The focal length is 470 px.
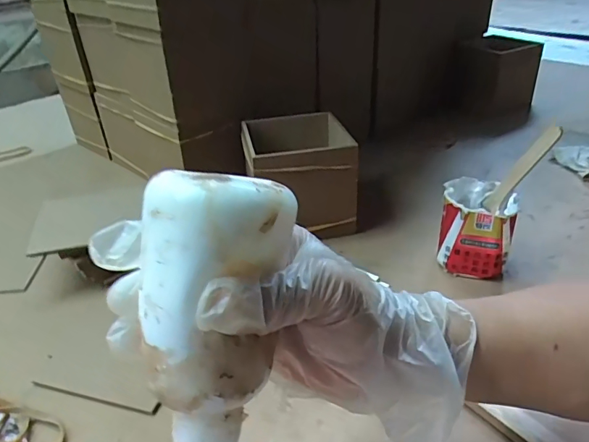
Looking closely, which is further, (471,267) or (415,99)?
(415,99)

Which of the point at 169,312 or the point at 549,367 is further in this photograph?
the point at 549,367

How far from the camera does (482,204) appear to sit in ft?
1.539

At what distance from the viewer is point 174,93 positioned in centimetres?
51.3

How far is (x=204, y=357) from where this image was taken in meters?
0.176

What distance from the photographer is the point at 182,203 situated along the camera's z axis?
169 millimetres

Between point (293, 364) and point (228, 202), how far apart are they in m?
0.100

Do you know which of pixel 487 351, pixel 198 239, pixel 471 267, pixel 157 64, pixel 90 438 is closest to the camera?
pixel 198 239

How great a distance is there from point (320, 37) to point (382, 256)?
36.8 cm

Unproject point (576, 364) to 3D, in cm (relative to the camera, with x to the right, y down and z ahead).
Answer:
(15.0, 7.7, 24.4)

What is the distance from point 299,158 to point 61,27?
0.394m

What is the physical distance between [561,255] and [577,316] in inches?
10.68

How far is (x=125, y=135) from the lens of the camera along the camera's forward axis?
0.640m

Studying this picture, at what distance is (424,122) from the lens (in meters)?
0.952

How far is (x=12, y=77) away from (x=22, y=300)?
130.6 centimetres

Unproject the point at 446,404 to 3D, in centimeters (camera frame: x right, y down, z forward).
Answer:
(7.3, 8.8, 22.2)

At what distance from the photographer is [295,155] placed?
467mm

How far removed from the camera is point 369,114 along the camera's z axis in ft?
2.613

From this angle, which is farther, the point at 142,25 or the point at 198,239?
the point at 142,25

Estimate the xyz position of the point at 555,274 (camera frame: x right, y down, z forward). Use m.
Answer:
(0.260, 0.053, 0.460)

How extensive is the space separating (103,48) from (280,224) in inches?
20.03

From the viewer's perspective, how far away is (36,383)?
1.194 feet

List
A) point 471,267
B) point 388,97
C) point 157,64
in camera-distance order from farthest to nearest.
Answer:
point 388,97, point 157,64, point 471,267
